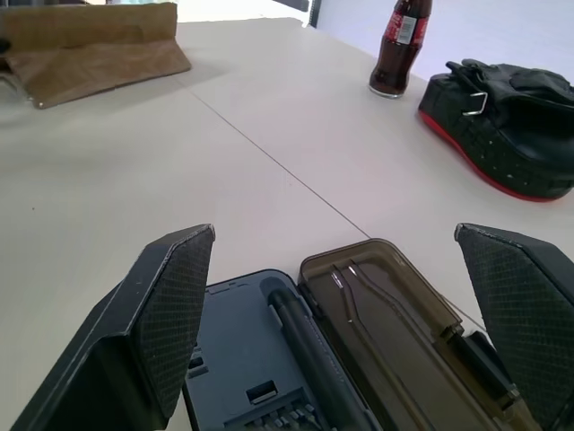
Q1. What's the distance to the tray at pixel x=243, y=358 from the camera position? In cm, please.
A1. about 18.2 centimeters

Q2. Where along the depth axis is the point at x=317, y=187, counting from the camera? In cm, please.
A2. about 32.5 centimeters

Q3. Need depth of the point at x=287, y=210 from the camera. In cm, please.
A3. about 29.2 centimeters

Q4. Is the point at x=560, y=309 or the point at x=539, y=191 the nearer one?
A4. the point at x=560, y=309

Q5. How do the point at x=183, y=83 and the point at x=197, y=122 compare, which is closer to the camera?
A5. the point at x=197, y=122

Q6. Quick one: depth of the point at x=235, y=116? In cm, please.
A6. about 40.7 centimeters

